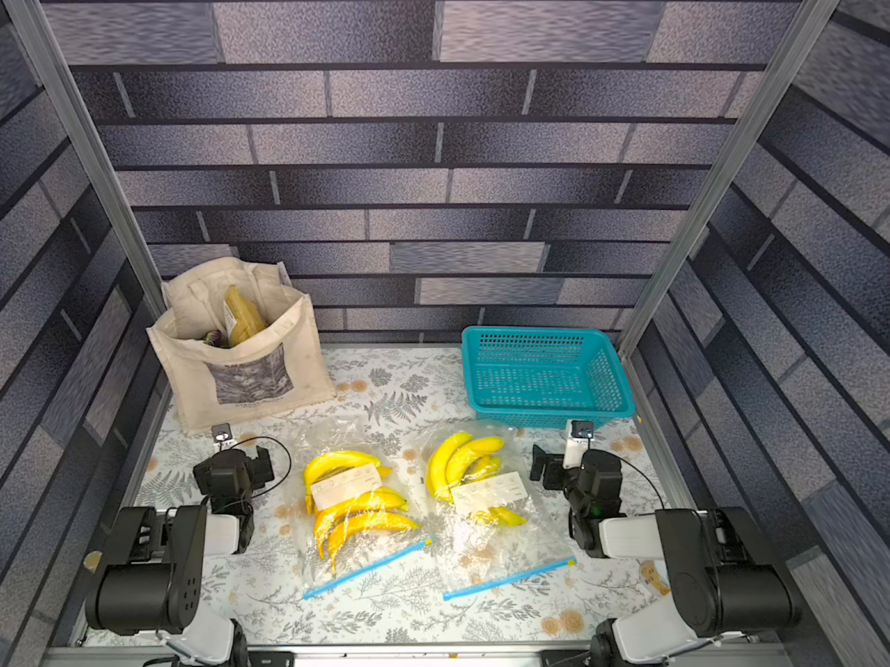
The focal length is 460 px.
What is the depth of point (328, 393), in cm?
111.7
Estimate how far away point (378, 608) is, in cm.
82.5
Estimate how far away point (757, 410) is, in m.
0.829
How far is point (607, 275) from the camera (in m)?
1.111
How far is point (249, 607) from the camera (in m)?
0.830
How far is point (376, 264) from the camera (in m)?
1.091
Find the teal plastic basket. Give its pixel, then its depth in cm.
(519, 378), 117.0 cm
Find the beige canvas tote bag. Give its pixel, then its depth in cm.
(242, 343), 84.6 cm
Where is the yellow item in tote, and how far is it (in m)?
(249, 319), 0.957 m
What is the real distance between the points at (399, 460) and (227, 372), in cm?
40.6
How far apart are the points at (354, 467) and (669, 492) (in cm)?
68.0
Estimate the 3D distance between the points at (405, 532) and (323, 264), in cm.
62.9
